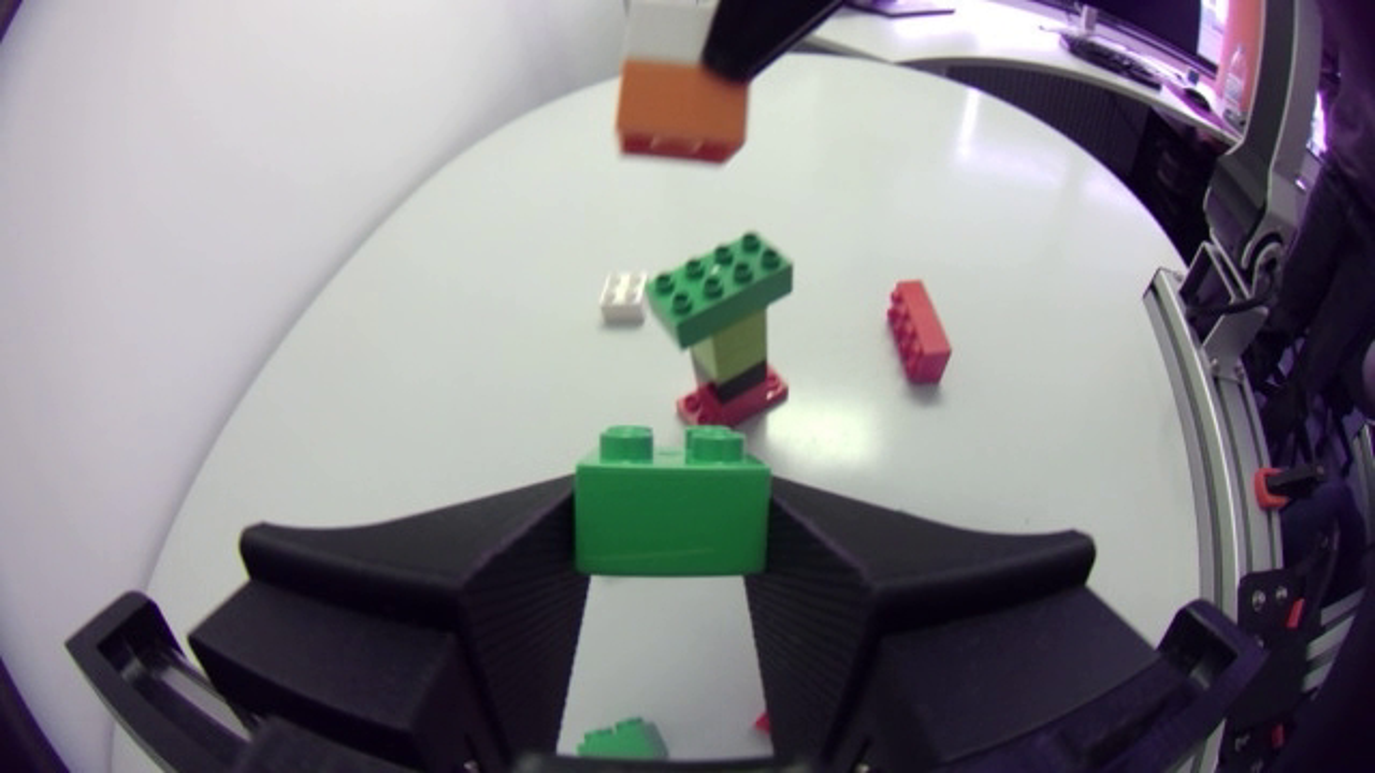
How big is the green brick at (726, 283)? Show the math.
True size: about 6.2 cm
Edge pixels: (661, 316), (782, 256)
Size in the image = sqrt((782 - 661)^2 + (316 - 256)^2) = 135 px
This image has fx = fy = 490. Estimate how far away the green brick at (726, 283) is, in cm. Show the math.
Distance from the camera = focal length * true size / size in the image = 490 * 6.2 / 135 = 22.5 cm
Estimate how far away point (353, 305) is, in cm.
44.9
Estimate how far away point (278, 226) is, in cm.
43.2
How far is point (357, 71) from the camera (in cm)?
47.3
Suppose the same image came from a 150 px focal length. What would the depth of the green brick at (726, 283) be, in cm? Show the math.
Distance from the camera = focal length * true size / size in the image = 150 * 6.2 / 135 = 6.9 cm
